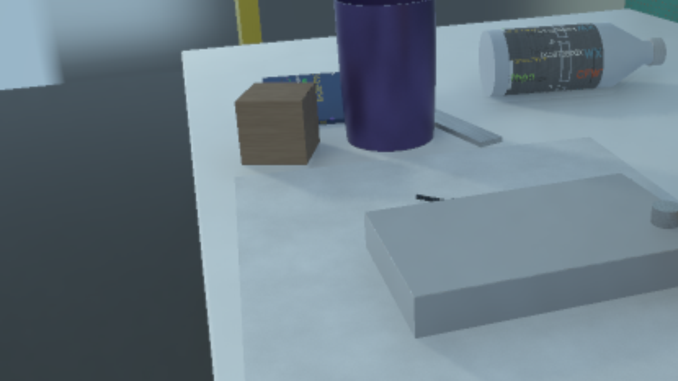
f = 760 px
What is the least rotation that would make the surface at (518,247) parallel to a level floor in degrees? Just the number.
0
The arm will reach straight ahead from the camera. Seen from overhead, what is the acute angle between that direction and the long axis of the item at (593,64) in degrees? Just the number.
88
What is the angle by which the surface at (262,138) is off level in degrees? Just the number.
90
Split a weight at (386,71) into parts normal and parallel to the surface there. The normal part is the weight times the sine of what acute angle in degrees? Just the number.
1
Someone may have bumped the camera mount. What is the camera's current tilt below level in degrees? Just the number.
23
